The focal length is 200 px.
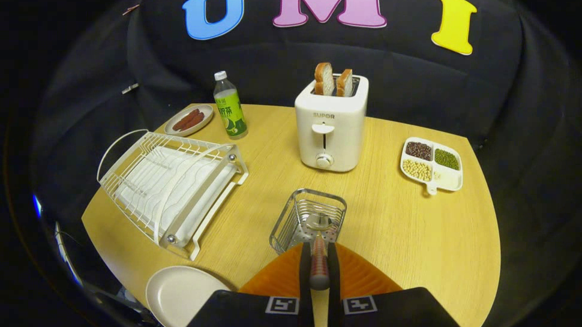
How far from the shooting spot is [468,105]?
45.6cm

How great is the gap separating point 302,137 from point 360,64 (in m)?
0.380

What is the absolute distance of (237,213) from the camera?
0.342 metres

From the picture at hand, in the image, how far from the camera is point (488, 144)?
0.506 m

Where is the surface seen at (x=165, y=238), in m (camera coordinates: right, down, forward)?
(-0.189, 0.121, 0.224)

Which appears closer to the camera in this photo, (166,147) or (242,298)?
(242,298)

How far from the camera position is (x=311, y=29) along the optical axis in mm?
465

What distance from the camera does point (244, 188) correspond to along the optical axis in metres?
0.386

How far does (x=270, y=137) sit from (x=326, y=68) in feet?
0.814

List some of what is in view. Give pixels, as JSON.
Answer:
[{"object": "spoon", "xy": [319, 259]}, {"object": "smooth round plate", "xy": [178, 295]}, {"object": "wire basket", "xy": [308, 219]}]

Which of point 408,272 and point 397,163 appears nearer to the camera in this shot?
point 408,272

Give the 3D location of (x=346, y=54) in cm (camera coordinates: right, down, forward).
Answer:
(15.5, -38.8, 49.8)

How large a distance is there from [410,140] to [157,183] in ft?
2.118

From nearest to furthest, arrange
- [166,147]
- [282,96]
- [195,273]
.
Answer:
1. [195,273]
2. [166,147]
3. [282,96]

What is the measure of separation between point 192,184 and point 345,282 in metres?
0.400

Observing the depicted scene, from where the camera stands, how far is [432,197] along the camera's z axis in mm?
301

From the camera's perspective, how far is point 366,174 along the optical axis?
14.74 inches

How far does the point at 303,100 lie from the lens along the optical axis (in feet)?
1.062
